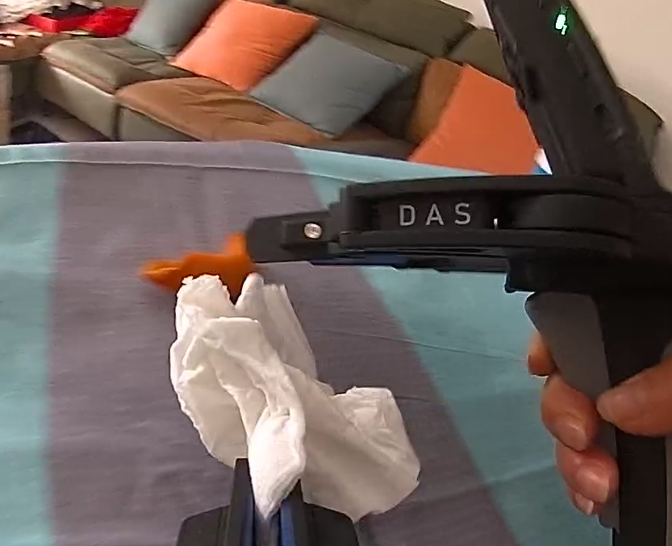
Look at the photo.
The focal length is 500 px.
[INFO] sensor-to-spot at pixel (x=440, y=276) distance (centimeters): 29
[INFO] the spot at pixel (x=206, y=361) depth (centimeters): 11
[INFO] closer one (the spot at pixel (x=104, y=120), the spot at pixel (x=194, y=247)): spot at pixel (x=194, y=247)
